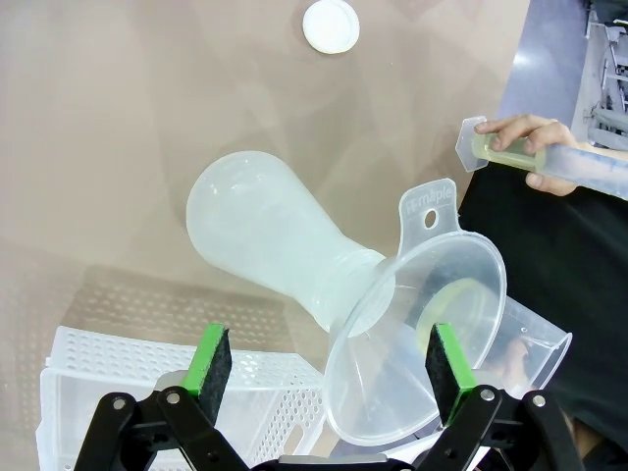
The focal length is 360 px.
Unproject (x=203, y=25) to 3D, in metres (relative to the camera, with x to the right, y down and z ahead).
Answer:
(-0.087, -0.167, 0.231)

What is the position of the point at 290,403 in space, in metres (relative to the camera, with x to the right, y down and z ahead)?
(-0.030, 0.196, 0.401)

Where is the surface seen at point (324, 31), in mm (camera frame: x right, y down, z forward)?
(7, -184, 276)

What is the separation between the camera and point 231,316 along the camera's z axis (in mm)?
338

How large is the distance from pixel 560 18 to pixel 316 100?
3.054m

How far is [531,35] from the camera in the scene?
1793 millimetres

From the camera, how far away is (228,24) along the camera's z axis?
0.789ft

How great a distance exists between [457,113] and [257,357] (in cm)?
37.9

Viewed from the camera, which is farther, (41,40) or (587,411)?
(587,411)

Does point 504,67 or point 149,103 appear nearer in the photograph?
point 149,103

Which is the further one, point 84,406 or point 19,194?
point 84,406

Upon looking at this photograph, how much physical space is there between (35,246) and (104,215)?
0.212ft

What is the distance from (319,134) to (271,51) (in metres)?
0.090

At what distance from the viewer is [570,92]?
91.21 inches

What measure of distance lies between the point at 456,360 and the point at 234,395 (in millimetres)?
331

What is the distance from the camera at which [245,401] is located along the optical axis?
15.30 inches

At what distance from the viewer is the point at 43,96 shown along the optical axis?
0.610 ft

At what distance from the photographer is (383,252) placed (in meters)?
0.422

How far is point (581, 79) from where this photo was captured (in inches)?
93.95

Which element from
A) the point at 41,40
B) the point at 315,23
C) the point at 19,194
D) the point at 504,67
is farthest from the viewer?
the point at 504,67

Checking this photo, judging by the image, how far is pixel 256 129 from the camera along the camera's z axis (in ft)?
0.942

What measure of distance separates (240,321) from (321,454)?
0.341 meters

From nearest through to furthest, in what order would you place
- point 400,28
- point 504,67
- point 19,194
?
point 19,194 < point 400,28 < point 504,67
